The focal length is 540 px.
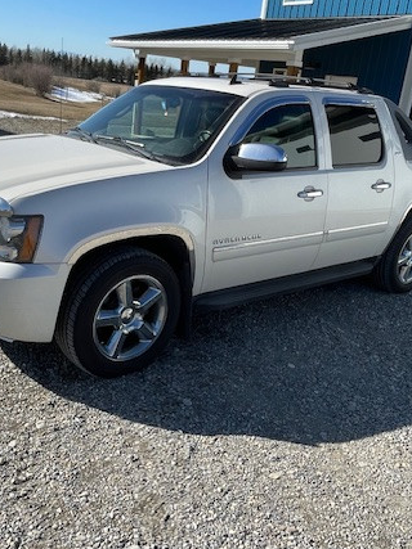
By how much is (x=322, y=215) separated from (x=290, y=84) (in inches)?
43.9

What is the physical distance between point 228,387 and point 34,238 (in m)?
1.58

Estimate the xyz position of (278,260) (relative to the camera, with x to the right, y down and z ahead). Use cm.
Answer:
(56, -11, 418)

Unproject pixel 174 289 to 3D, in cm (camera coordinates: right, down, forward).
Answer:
(-21, 10, 356)

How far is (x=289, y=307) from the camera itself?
4961 millimetres

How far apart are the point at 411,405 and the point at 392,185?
2140 mm

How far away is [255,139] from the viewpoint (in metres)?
3.90

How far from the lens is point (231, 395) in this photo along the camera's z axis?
3506mm

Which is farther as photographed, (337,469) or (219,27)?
(219,27)

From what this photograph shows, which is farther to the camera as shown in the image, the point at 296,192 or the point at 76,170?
the point at 296,192

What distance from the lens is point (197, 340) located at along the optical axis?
4.16 meters

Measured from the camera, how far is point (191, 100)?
4195mm

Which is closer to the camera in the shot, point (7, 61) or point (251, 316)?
point (251, 316)

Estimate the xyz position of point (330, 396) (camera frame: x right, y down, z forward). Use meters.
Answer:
(0.82, 0.81, 3.65)

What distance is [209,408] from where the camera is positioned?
335cm

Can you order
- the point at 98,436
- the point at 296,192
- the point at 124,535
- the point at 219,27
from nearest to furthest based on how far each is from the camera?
the point at 124,535 < the point at 98,436 < the point at 296,192 < the point at 219,27

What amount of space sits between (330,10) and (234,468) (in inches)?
532

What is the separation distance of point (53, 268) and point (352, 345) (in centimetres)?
255

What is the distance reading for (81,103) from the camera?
1379 inches

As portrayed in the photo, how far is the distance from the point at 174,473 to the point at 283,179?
2.24 m

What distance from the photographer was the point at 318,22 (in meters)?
12.0

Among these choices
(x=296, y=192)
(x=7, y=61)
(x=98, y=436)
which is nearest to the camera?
(x=98, y=436)

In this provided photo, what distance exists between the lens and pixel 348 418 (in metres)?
3.44
